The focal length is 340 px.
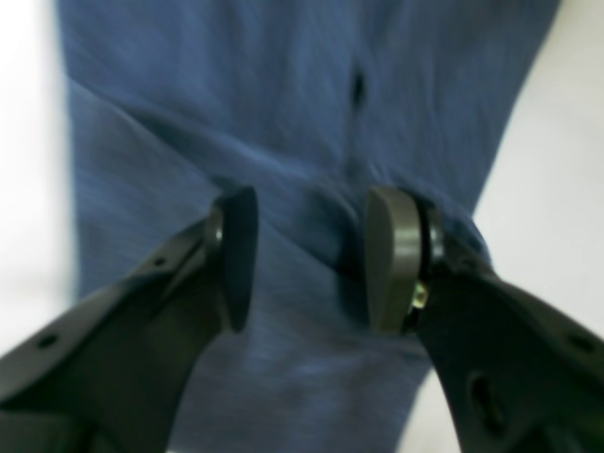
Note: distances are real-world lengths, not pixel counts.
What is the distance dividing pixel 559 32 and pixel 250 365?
8.28 inches

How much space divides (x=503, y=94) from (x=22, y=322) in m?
0.279

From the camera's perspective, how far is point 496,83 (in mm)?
141

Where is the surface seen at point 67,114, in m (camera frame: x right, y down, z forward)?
(-0.104, -0.050, 0.158)

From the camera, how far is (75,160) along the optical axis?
165 mm

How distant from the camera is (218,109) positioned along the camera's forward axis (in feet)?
0.475

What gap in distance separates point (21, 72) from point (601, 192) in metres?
0.276

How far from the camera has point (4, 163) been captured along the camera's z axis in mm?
170

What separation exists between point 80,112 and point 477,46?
17.2 centimetres

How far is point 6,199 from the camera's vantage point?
177mm

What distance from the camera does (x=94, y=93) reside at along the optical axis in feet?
0.507

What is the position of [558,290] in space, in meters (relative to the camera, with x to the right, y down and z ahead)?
(0.142, 0.036, 0.180)

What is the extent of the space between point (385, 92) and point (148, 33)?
10.2 centimetres

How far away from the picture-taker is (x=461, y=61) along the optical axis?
13.7 centimetres

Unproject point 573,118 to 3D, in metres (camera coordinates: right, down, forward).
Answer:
(0.124, -0.049, 0.148)

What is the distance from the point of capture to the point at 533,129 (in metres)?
0.150

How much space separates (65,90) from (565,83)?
0.717 ft

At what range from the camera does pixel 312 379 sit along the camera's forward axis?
0.617 feet
